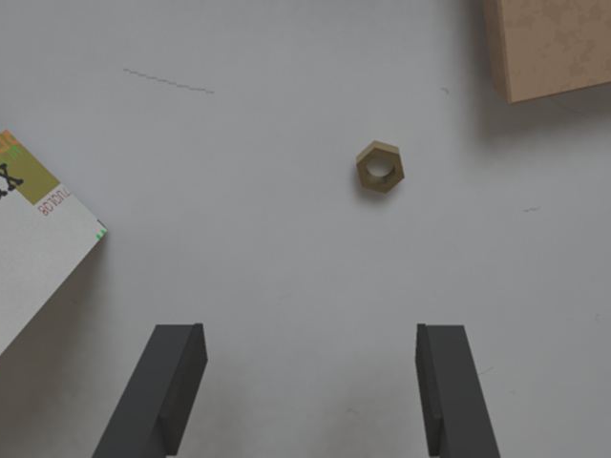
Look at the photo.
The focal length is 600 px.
Find the distance between the nut seen at 383,180 and the camera. No need to be exact. Don't use digits. -> Eighteen centimetres.
So how far away from us is the spot at 100,334 in this picture? No need to be exact. Don't use digits. -> Twenty-two centimetres.
what is distance of the spot at 31,132 to the camera
No need to be exact. Don't use digits. -> Eighteen centimetres.
Please tell me the depth of the spot at 102,24 as seen from the camera. No need to be exact. Don't use digits. -> Seventeen centimetres.
The spot at 305,209 is how far from the camera? No need to be exact. Don't use digits. -> Nineteen centimetres.
Which is closest to the camera between the spot at 416,314 and the spot at 275,6? -> The spot at 275,6.
What's the range from the camera to the spot at 112,118? No need to be exact. Don't use digits. -> Eighteen centimetres.
